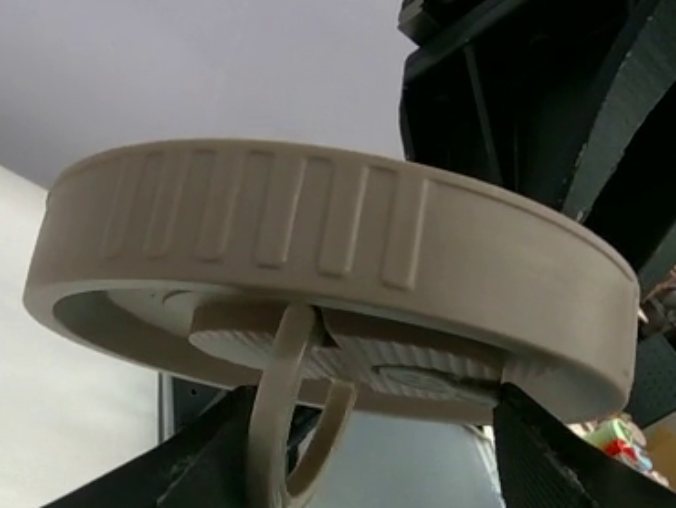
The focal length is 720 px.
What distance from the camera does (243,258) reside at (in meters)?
0.092

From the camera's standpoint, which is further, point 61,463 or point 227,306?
point 61,463

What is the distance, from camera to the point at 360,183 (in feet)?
0.303

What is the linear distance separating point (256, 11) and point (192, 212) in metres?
0.649

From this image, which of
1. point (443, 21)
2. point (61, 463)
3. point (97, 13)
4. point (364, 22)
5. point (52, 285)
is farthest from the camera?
point (364, 22)

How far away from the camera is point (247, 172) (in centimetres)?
9.5

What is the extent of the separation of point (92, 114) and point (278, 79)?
0.189m

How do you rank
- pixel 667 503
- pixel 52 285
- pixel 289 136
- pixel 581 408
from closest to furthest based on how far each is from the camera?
pixel 667 503 → pixel 52 285 → pixel 581 408 → pixel 289 136

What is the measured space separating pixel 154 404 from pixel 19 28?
1.188 feet

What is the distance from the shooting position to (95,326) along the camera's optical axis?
148 millimetres

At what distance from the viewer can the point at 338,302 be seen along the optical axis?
0.302ft

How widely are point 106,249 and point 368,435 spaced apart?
29.02 inches

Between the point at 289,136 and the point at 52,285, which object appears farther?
the point at 289,136

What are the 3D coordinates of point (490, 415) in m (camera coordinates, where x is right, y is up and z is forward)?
(0.038, -0.040, 0.173)

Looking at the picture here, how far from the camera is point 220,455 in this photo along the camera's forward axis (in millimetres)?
106

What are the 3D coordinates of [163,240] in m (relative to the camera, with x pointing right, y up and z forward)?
(-0.023, 0.002, 0.096)

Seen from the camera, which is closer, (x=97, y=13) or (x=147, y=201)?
(x=147, y=201)

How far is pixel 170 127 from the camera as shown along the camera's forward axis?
29.84 inches

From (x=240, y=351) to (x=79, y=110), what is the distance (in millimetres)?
651

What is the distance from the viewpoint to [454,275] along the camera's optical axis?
9.0cm

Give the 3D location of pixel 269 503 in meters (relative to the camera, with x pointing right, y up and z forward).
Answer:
(-0.012, -0.044, 0.123)

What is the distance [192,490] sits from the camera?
92 mm

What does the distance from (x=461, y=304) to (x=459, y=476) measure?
2.829ft
